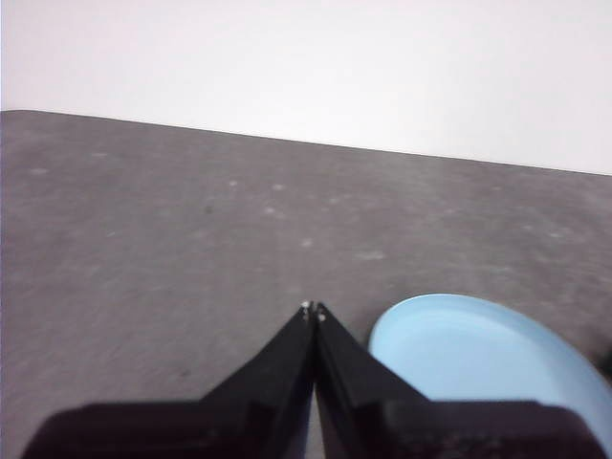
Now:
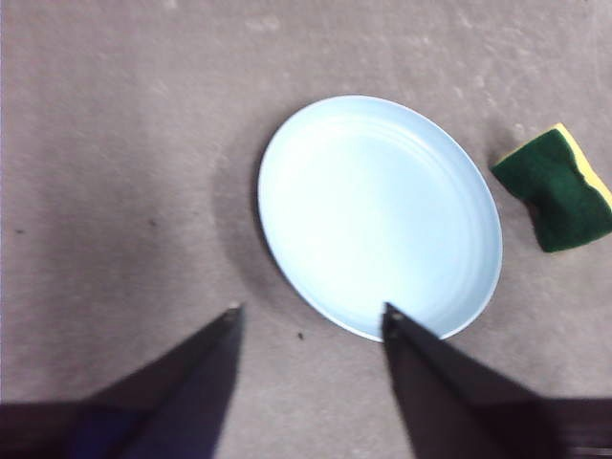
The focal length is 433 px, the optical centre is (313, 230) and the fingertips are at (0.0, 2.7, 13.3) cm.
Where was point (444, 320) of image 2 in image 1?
out of view
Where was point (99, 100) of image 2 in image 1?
[252, 296]
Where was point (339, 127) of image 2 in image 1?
[437, 318]
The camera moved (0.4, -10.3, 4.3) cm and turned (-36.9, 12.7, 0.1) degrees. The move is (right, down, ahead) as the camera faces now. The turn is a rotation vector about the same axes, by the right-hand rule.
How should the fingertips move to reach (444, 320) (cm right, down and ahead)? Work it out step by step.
Match in image 1: out of view, so can't triangulate
Depth: about 30.9 cm
Right of the camera = (x - centre x) * depth / focal length = (444 - 313) * 30.9 / 433 = 9.3 cm
Down from the camera = (y - centre y) * depth / focal length = (320 - 230) * 30.9 / 433 = 6.4 cm
From the fingertips = (right, down, depth) - fingertips = (9.3, 6.4, 30.9) - (0.0, 2.7, 13.3) = (9.3, 3.7, 17.6) cm
Between the fingers? no
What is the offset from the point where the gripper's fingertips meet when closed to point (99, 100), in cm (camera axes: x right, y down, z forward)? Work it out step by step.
Match in image 1: (252, 296)
Lens distortion: small
Corrected for the turn = (252, 296) rotated by (36.9, -12.7, -0.1) degrees = (131, -9)
Parallax in y = -9 - 100 = -109 px
Pixels from centre = -9 - 230 = -239 px
Depth = (focal length * move down - pixels from centre * move ahead) / parallax = (433 * (-10.3) - (-239) * 4.3) / (-109) = (-4459.9 - (-1027.7)) / (-109) = -3432.2 / (-109) = 31.5 cm
Right of the camera: about -15.4 cm
Down from the camera: about -9.4 cm
From the fingertips = (right, down, depth) - fingertips = (-15.4, -9.4, 31.5) - (0.0, 2.7, 13.3) = (-15.4, -12.1, 18.2) cm
Between the fingers? no
